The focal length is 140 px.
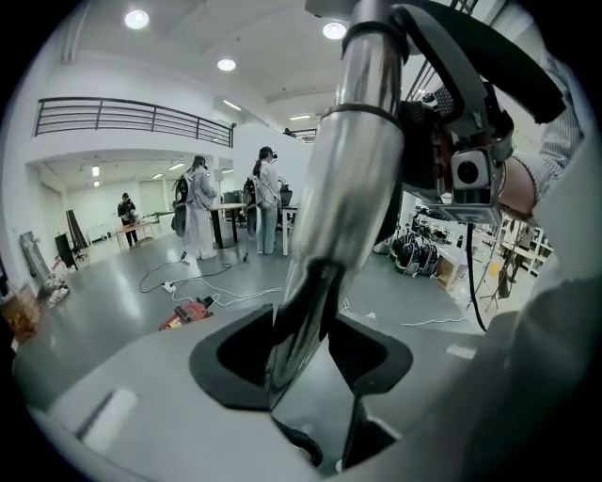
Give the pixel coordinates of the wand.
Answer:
[347, 187]

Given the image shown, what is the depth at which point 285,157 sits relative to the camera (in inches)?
149.68

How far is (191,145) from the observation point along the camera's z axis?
318.2cm

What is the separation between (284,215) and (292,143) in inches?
118.24

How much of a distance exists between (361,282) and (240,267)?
1.533 meters

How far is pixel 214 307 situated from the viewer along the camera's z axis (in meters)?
1.090

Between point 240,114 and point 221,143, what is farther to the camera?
point 240,114

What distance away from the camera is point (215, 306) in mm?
1100

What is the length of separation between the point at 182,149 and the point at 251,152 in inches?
84.95

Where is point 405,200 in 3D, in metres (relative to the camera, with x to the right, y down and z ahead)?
(2.356, -0.838, 2.662)

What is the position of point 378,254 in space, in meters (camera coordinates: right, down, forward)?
(1.372, 0.276, 2.270)

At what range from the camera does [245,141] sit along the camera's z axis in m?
4.163

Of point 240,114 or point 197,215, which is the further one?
point 240,114

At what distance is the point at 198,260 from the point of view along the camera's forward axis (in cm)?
190.8

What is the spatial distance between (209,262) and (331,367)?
1981 mm

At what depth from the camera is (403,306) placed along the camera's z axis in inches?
43.89

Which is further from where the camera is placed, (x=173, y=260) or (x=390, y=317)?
(x=173, y=260)

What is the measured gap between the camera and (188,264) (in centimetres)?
177.1
